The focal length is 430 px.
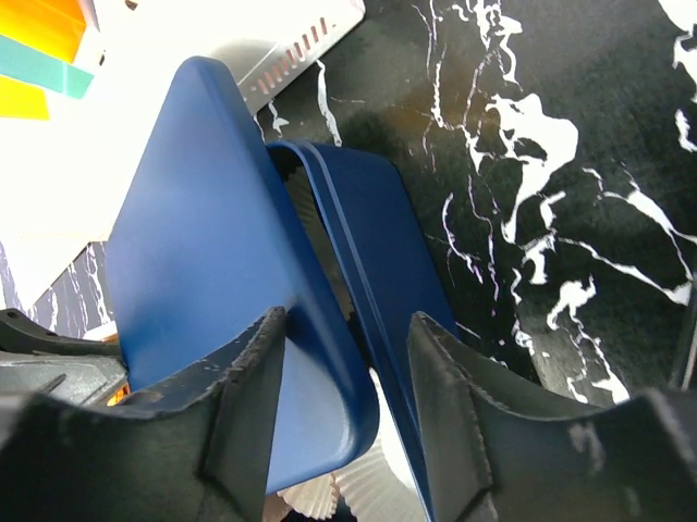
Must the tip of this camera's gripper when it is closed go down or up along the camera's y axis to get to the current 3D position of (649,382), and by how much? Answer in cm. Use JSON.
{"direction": "down", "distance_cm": 2.1}

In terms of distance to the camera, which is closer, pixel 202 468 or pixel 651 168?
pixel 202 468

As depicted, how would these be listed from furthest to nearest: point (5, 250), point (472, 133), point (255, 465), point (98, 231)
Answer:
1. point (5, 250)
2. point (98, 231)
3. point (472, 133)
4. point (255, 465)

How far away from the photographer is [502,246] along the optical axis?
0.17m

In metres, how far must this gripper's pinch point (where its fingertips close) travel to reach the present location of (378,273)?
0.03

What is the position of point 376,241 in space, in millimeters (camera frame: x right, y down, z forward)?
(9, -9, 169)

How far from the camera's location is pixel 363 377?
0.13 m

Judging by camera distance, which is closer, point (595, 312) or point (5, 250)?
point (595, 312)

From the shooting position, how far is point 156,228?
21.9cm

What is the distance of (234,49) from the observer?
20.3 cm

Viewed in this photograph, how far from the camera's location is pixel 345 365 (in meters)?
0.13

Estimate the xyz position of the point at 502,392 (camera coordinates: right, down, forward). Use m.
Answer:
(0.027, 0.023, 0.078)

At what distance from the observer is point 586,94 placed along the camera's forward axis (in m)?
0.15

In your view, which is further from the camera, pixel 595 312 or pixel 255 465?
pixel 595 312

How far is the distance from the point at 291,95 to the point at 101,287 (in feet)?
1.06

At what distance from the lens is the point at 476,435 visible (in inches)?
2.70

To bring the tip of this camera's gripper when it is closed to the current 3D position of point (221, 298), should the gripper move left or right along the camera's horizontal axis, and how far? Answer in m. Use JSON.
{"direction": "left", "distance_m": 0.053}

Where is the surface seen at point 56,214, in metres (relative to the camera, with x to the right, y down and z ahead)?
(-0.223, -0.038, 0.318)

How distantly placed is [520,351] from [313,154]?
0.375 ft

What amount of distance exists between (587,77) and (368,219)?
0.09m

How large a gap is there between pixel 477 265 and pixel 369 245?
0.164 ft

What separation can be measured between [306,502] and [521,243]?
0.17 m

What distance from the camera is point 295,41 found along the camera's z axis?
21.1 cm

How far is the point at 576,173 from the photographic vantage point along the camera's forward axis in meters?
0.15

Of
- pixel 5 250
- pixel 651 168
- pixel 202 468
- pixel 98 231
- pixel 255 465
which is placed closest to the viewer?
pixel 202 468

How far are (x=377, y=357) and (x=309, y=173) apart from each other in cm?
7.1

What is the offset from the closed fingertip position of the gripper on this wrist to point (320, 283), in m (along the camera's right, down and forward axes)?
(-0.009, -0.013, 0.000)
